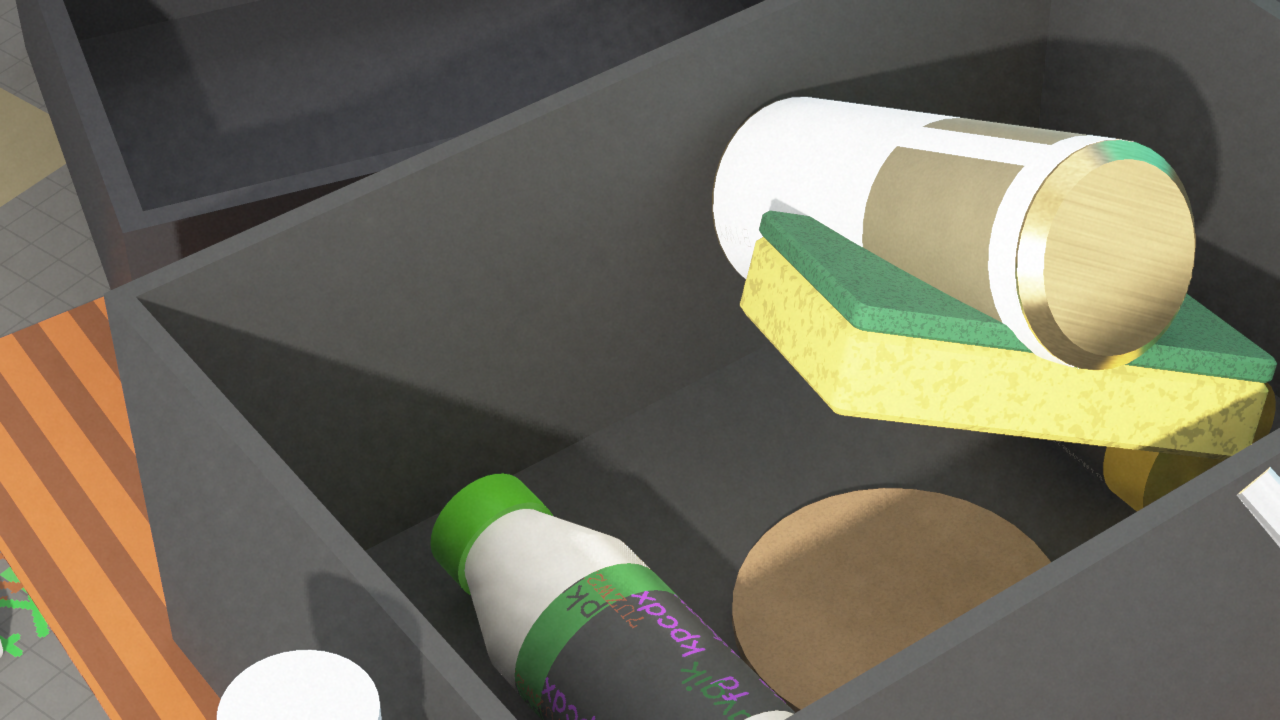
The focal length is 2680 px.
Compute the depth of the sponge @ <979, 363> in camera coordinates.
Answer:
61.2 cm
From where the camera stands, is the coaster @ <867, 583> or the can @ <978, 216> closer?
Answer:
The can
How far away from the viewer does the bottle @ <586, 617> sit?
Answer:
64.3 cm
